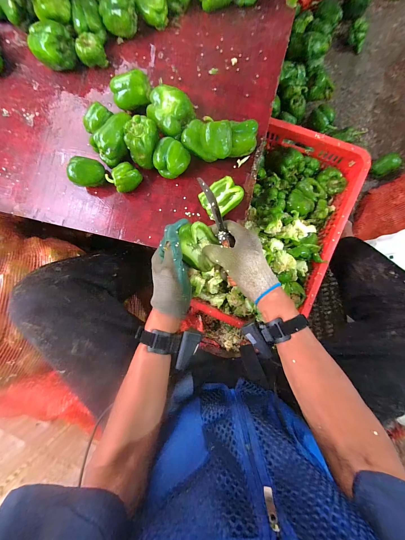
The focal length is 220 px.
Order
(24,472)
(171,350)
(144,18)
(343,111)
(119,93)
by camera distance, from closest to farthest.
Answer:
(171,350)
(119,93)
(144,18)
(24,472)
(343,111)

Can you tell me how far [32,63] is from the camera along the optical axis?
55.2 cm

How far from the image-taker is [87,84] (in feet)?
1.777

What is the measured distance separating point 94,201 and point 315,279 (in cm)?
55.7

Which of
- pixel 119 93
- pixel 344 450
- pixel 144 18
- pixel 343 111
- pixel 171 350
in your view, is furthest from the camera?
pixel 343 111

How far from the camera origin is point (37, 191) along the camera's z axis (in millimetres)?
533

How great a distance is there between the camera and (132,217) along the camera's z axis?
505 mm

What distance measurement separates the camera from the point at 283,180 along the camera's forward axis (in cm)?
60.4

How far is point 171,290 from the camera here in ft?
1.219

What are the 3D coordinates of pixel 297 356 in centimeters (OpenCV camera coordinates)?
(14.5, 13.1, 33.6)

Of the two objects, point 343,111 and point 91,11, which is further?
point 343,111

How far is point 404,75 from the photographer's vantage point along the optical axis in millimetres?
802

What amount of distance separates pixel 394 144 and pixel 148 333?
1.050m

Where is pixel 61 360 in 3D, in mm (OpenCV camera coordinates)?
(-246, 158, 385)

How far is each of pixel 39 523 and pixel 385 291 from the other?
2.143ft

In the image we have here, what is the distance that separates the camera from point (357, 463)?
0.266 m

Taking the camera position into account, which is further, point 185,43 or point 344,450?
point 185,43

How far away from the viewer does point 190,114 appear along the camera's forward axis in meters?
0.452

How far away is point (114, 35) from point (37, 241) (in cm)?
53.4

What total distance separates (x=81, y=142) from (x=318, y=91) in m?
0.828

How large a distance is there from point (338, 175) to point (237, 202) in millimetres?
321

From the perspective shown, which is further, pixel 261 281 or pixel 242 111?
pixel 242 111

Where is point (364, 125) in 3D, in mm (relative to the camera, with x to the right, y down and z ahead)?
(597, -533, 812)
